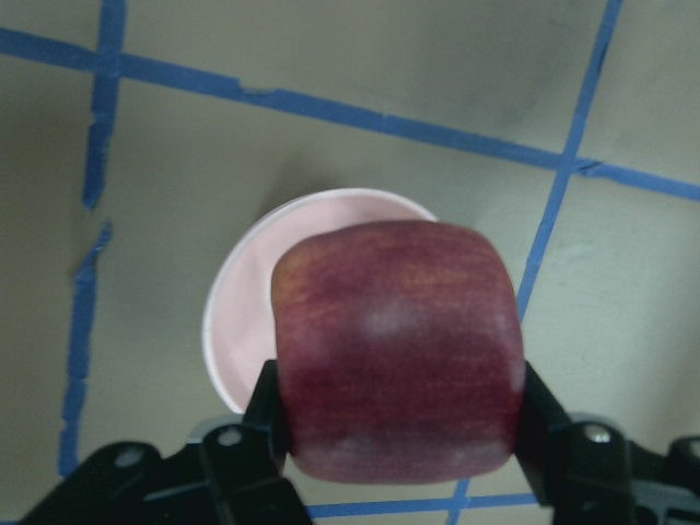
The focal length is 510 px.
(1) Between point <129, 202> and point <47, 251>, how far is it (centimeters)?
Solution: Looks like 4.2 centimeters.
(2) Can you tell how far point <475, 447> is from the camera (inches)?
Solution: 5.0 inches or so.
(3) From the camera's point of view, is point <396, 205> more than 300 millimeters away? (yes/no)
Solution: no
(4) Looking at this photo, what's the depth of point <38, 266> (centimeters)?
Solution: I'd estimate 23.0 centimeters.
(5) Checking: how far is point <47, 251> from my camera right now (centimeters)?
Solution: 22.9 centimeters from the camera.
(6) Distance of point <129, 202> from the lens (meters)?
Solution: Somewhere near 0.233 meters.
